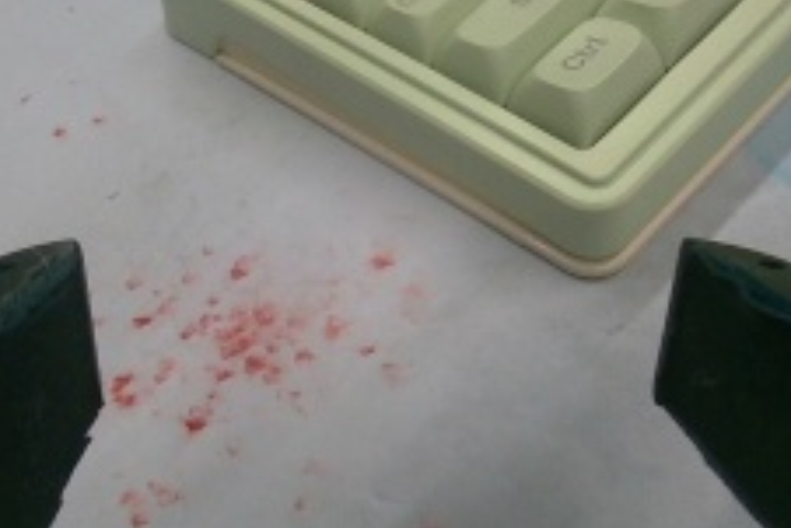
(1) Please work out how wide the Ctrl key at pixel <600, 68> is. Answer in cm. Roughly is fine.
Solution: around 2 cm
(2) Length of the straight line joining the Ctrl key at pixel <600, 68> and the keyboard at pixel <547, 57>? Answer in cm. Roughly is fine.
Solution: around 1 cm
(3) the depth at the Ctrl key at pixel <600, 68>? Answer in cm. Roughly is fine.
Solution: around 13 cm
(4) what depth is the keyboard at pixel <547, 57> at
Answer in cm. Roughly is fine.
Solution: around 13 cm
